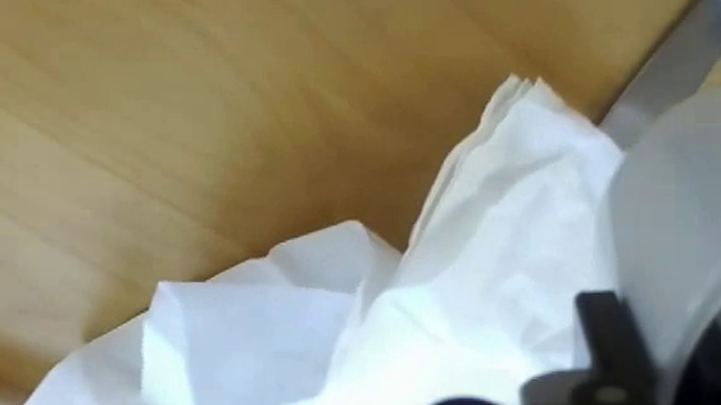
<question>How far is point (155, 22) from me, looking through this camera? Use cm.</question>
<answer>34.3 centimetres</answer>
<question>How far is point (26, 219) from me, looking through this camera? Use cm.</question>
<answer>38.1 centimetres</answer>
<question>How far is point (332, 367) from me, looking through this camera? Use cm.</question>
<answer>30.4 centimetres</answer>
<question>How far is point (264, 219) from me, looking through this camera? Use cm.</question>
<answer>36.5 centimetres</answer>
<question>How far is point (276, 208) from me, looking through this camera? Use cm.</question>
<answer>36.3 centimetres</answer>
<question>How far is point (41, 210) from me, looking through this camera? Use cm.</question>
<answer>37.9 centimetres</answer>
